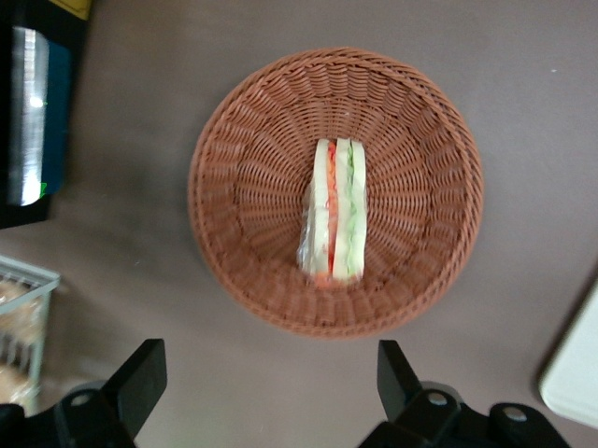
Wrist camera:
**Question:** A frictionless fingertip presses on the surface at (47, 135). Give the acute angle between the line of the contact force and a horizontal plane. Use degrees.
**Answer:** 21

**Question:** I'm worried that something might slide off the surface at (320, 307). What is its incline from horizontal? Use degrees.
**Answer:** 54

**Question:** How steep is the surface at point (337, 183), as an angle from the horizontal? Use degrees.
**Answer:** 40

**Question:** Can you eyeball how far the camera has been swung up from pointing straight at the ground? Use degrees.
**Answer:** 14

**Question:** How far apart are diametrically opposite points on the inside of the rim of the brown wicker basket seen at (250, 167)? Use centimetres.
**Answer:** 27.3

